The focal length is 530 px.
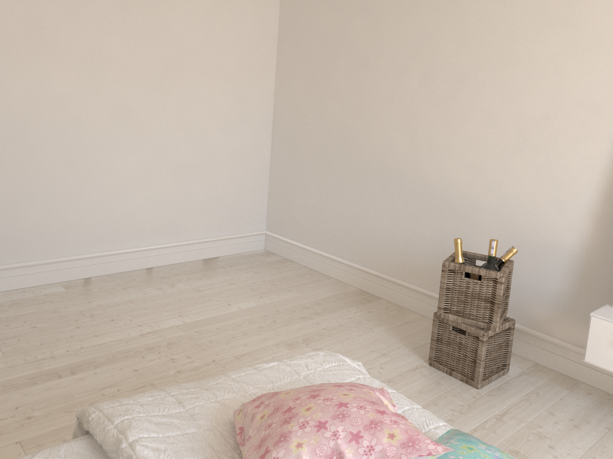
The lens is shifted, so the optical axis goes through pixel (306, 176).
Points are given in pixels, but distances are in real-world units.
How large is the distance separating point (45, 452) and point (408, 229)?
2481 millimetres

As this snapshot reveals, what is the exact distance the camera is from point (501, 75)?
276 cm

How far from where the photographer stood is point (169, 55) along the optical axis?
140 inches

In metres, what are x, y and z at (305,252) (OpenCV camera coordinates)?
(-0.01, 0.57, 3.97)

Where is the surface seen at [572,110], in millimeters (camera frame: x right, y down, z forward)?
(1258, -313, 2498)

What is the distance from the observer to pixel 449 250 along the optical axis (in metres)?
3.03

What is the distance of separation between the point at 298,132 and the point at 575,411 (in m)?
2.51

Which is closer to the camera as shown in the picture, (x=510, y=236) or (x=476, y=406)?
(x=476, y=406)

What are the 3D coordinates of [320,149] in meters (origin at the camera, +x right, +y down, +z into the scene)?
(0.10, -0.20, 3.82)

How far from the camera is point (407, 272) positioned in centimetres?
327

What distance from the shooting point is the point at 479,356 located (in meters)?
2.35

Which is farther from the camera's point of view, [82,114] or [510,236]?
[82,114]

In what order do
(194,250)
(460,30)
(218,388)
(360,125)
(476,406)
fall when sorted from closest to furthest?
(218,388) → (476,406) → (460,30) → (360,125) → (194,250)

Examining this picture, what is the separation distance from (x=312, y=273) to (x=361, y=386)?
275 cm

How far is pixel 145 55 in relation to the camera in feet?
11.3

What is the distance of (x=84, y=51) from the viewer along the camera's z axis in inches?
126

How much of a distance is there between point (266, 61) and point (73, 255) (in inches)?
77.4

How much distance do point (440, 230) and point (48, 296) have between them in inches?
91.0

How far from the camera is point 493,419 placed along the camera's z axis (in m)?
2.14

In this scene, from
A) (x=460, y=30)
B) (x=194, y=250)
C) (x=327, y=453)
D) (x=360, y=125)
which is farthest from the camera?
(x=194, y=250)

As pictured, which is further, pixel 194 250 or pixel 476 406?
pixel 194 250

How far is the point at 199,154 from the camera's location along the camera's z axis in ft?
12.6

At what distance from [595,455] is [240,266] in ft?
8.13
